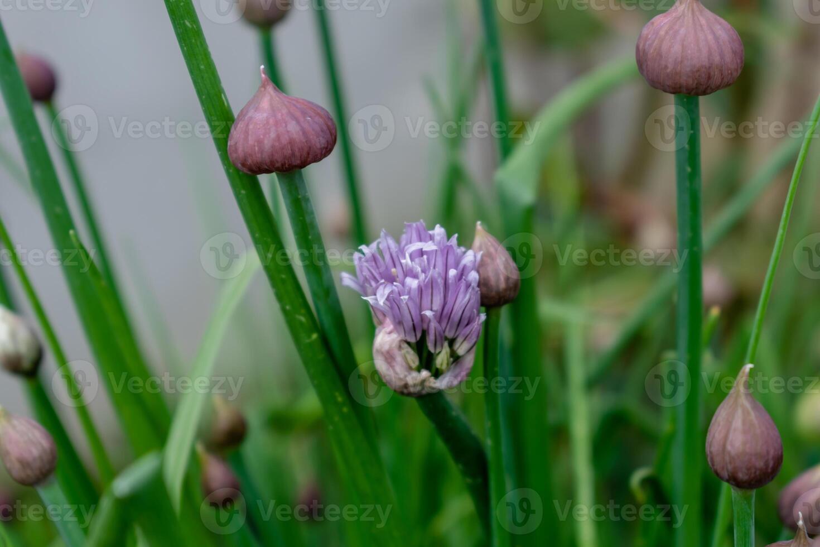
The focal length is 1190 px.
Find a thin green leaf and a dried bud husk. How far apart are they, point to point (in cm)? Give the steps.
Thin green leaf: pixel (202, 369), depth ~ 21.2 cm
Dried bud husk: pixel (744, 438), depth ~ 16.1 cm
Gap across the image ~ 8.2 cm
Depth gap = 21.2 - 16.1 = 5.1 cm
Distance = sqrt(gap across the image**2 + depth gap**2) = sqrt(8.2**2 + 5.1**2) = 9.7 cm
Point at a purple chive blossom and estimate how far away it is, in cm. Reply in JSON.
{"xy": [420, 307], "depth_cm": 17.0}
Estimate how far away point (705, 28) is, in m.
0.168
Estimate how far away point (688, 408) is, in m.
0.205
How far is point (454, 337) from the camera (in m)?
0.173
